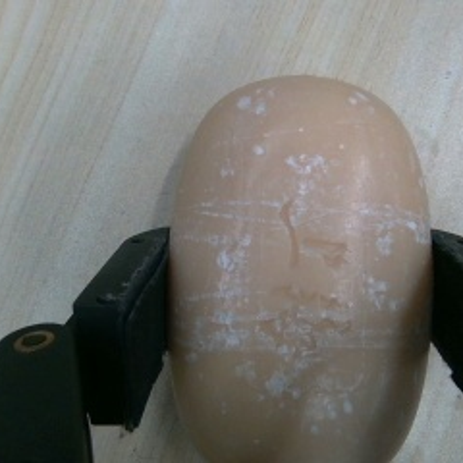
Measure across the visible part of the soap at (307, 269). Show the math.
True span ≈ 5.1 cm
Endpoints: (170, 269), (431, 269)
Apparent span = 431 - 170 = 261 px
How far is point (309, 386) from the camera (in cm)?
7.1
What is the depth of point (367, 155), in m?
0.078
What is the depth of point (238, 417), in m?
0.072
